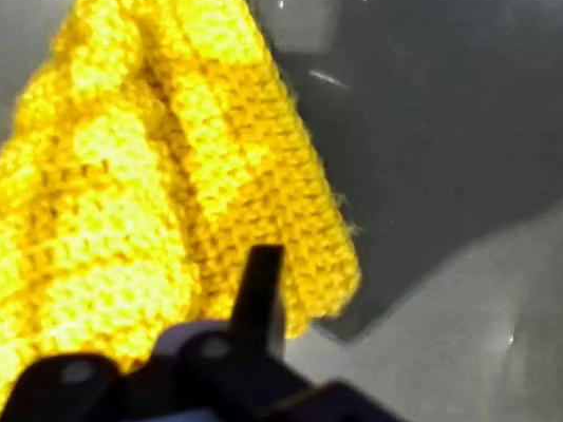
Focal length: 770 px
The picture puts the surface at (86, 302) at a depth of 23.4 cm.
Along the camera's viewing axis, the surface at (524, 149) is 32.2 cm out.
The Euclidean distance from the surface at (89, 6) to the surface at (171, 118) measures 5.1 cm.
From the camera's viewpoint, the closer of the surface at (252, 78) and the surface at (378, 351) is the surface at (252, 78).
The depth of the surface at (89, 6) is 28.0 cm.
